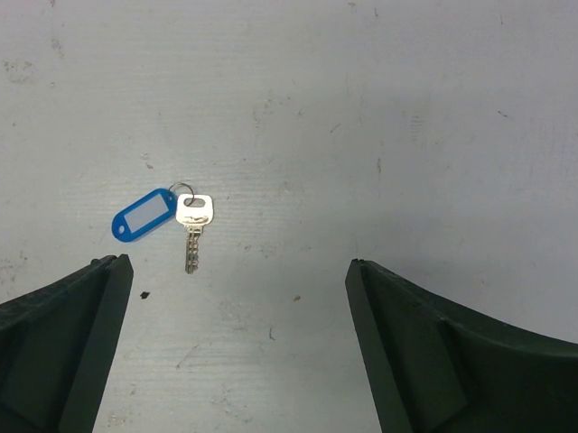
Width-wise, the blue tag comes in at 2.1cm.
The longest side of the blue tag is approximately 5.0cm.
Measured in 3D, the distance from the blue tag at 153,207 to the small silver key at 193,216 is 2.8cm.
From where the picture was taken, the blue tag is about 26.4cm away.
